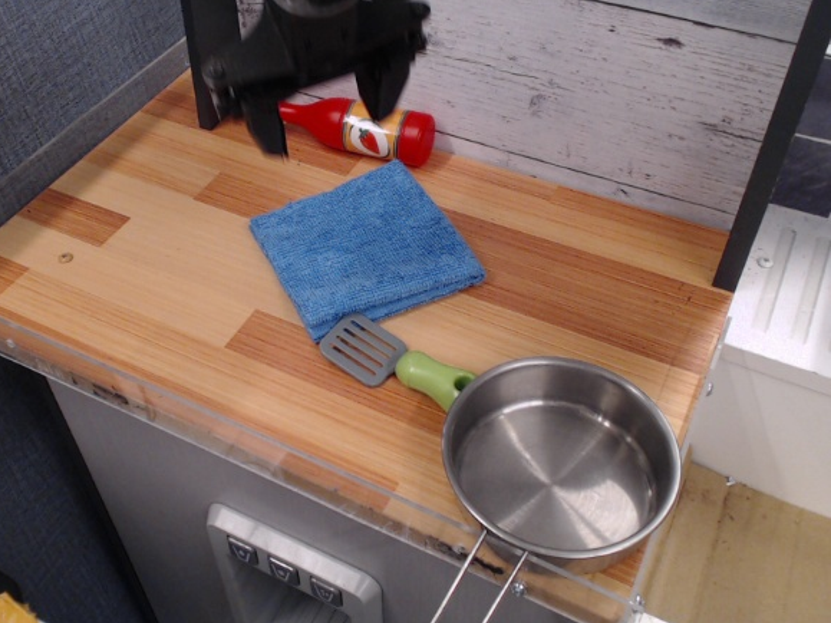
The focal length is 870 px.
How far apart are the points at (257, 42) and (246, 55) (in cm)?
0.8
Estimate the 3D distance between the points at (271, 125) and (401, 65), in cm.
6.6
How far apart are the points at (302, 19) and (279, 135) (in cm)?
7.7
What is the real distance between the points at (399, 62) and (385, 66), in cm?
0.9
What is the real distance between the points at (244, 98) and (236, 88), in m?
0.010
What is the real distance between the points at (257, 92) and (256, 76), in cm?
1.4
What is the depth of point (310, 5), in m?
0.332
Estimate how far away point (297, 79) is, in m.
0.394
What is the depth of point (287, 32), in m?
0.368
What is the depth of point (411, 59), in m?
0.402
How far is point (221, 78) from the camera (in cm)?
37.3
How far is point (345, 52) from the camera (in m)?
0.378
